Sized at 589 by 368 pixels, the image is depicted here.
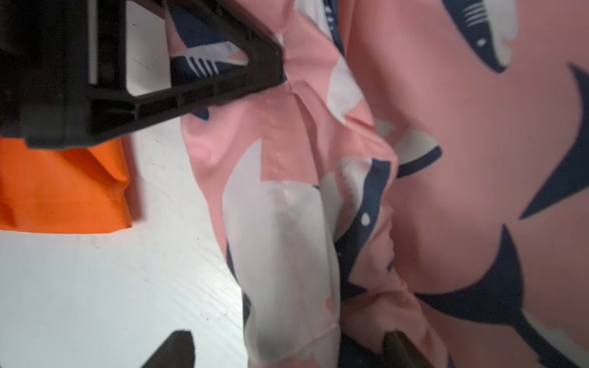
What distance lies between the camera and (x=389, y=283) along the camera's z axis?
114 millimetres

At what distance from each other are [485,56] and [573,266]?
3.41 inches

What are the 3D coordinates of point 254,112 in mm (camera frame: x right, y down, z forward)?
(-15, -25, 112)

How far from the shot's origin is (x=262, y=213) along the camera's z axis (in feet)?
0.326

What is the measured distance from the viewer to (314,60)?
0.115 meters

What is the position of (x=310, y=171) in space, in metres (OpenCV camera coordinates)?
(0.006, -0.004, 0.104)

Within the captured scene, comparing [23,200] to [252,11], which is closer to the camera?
[252,11]

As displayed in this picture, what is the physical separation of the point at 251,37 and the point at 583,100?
0.133 m

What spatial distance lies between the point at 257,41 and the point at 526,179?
0.120 meters

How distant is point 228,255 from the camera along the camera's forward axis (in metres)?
0.106

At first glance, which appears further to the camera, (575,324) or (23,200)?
(23,200)

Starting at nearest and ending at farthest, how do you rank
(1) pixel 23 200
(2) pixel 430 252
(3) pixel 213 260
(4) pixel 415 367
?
1. (4) pixel 415 367
2. (2) pixel 430 252
3. (3) pixel 213 260
4. (1) pixel 23 200

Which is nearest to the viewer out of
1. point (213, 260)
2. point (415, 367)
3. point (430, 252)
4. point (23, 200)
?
point (415, 367)

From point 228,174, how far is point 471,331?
116 millimetres

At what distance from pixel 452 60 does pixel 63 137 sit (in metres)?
0.148

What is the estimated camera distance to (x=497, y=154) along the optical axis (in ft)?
0.422

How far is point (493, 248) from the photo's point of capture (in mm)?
128

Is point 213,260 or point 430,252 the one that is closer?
point 430,252

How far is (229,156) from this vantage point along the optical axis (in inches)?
4.35

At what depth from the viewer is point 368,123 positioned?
0.111 m

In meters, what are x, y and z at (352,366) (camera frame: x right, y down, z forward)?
(0.020, 0.059, 0.105)

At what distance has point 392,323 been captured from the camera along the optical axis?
0.350ft
